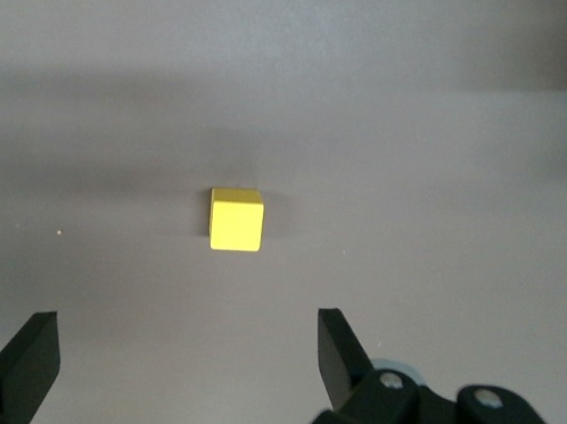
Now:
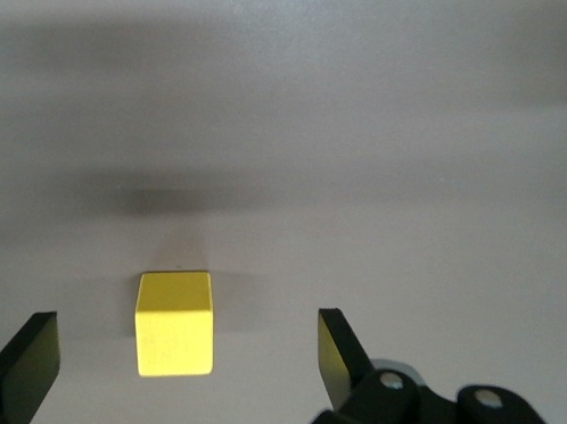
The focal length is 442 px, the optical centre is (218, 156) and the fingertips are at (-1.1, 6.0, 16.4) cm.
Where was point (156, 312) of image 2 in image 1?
[227, 202]
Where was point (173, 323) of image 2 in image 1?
[237, 211]
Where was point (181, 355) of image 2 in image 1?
[239, 235]
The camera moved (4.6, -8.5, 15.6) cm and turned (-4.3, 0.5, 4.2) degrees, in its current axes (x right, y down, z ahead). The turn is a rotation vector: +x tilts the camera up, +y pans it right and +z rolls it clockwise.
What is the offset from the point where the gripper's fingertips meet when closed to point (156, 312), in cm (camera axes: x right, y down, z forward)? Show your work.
In image 1: (227, 202)
Lens distortion: small
Corrected for the turn = (227, 202) rotated by (4.3, -0.5, -4.2) degrees = (225, 168)
Parallax in y = 168 - 312 = -144 px
Pixels from centre = 168 - 156 = 12 px
Depth = (focal length * move down - pixels from centre * move ahead) / parallax = (442 * (-8.5) - 12 * 15.6) / (-144) = (-3757 - 187.2) / (-144) = -3944.2 / (-144) = 27.4 cm
Right of the camera = (x - centre x) * depth / focal length = (156 - 218) * 27.4 / 442 = -3.8 cm
Down from the camera = (y - centre y) * depth / focal length = (312 - 156) * 27.4 / 442 = 9.7 cm
Offset = (right, down, depth) - fingertips = (-3.8, 9.7, 27.4) - (-1.1, 6.0, 16.4) = (-2.7, 3.7, 11.0) cm
Is that point where the fingertips would close? no
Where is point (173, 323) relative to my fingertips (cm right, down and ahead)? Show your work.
In image 1: (237, 211)
Lens distortion: small
Corrected for the turn = (237, 211) rotated by (4.3, -0.5, -4.2) degrees = (236, 176)
Parallax in y = 176 - 323 = -147 px
Pixels from centre = 176 - 156 = 20 px
Depth = (focal length * move down - pixels from centre * move ahead) / parallax = (442 * (-8.5) - 20 * 15.6) / (-147) = (-3757 - 312) / (-147) = -4069 / (-147) = 27.7 cm
Right of the camera = (x - centre x) * depth / focal length = (173 - 218) * 27.7 / 442 = -2.8 cm
Down from the camera = (y - centre y) * depth / focal length = (323 - 156) * 27.7 / 442 = 10.5 cm
Offset = (right, down, depth) - fingertips = (-2.8, 10.5, 27.7) - (-1.1, 6.0, 16.4) = (-1.7, 4.5, 11.3) cm
Is that point where the fingertips would close? no
